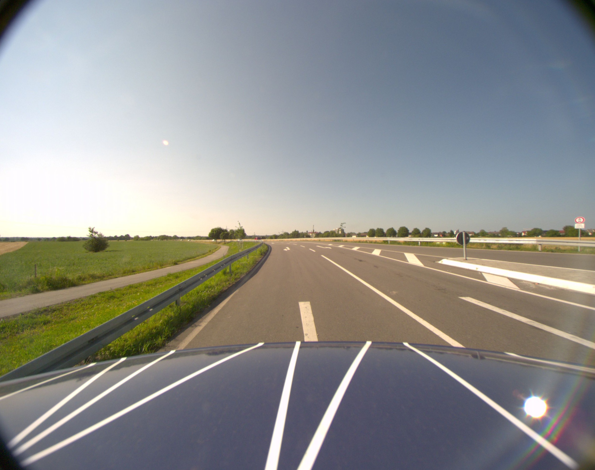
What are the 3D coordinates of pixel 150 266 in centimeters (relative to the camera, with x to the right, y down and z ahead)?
(-1433, 278, 2027)

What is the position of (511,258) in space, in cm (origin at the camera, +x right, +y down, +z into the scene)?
(1081, 109, 1062)

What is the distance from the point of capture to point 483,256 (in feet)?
38.0

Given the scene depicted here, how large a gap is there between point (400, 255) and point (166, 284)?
14.3m

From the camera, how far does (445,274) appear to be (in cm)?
761

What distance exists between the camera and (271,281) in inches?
296

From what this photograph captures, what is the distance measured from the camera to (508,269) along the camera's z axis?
7436mm

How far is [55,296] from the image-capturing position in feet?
30.6

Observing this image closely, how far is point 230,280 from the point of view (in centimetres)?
810

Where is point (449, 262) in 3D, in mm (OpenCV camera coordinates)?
(6842, 1129, 9462)

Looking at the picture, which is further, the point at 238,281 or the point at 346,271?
the point at 346,271

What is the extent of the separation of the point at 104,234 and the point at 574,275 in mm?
78425

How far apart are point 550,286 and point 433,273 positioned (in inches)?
111

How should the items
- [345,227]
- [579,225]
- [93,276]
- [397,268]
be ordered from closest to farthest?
[397,268] < [93,276] < [579,225] < [345,227]

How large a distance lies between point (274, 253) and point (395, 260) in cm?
963

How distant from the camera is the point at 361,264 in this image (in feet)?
34.4

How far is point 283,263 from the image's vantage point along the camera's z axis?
12093 millimetres

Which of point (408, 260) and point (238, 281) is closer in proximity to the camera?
point (238, 281)

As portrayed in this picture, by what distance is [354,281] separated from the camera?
23.2 feet

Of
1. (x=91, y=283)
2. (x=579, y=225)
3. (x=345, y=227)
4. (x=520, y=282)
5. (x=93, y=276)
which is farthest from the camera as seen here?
(x=345, y=227)

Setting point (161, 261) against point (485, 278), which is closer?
point (485, 278)

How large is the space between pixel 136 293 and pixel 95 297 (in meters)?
1.38

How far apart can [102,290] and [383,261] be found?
14.4 meters
